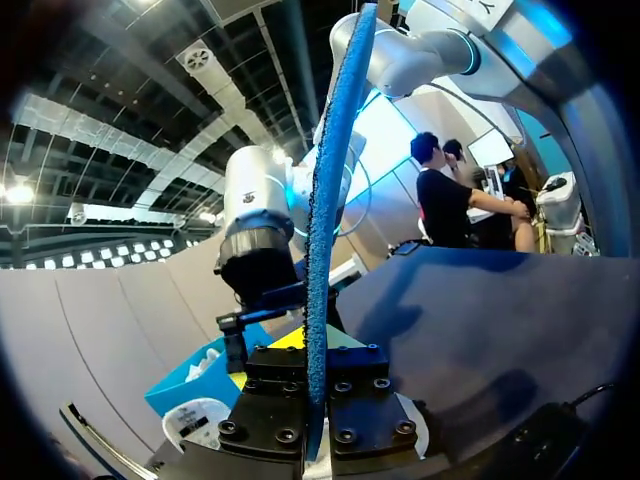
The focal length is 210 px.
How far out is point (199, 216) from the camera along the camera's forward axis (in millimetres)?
6864

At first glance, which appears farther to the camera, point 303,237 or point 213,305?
point 213,305

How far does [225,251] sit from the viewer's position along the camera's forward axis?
16.9 centimetres

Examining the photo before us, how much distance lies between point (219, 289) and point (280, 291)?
249.8cm

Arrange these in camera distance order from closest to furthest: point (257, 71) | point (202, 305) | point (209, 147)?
point (202, 305) → point (257, 71) → point (209, 147)

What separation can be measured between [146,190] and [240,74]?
3.856 m

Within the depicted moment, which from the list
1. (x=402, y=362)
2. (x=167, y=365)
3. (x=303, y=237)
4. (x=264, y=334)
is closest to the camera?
(x=402, y=362)

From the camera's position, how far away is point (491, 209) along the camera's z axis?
0.786 meters

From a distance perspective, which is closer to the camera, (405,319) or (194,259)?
(405,319)

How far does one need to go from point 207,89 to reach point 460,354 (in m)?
5.260

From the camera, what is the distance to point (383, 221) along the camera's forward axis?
79.12 inches

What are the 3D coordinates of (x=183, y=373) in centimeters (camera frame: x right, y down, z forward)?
(-44.3, 42.4, 49.6)

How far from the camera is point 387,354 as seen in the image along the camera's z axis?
0.322 m

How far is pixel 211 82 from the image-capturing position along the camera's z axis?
10.092ft

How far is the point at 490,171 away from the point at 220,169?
21.761 feet

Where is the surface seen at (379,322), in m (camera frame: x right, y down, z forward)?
(0.142, 0.180, 0.453)

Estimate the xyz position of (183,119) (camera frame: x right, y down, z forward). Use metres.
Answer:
(-3.105, -2.893, 3.514)

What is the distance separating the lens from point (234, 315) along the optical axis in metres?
0.210

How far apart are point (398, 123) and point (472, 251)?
1.367 metres

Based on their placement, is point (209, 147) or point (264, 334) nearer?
point (264, 334)

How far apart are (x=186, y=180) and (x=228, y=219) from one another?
640.3 cm

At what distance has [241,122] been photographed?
4681 millimetres

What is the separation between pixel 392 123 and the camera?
1.398m
